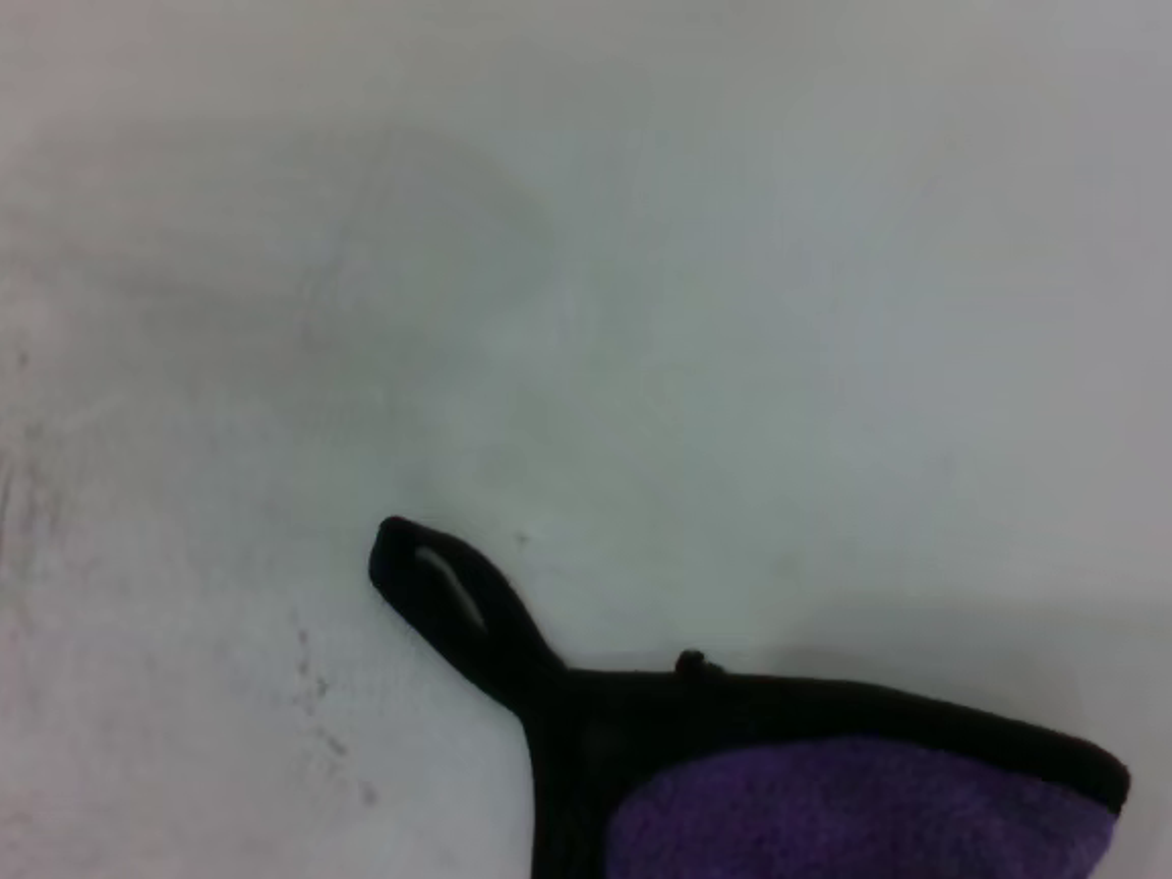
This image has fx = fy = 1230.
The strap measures 2 centimeters across.
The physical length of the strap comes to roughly 5 centimeters.
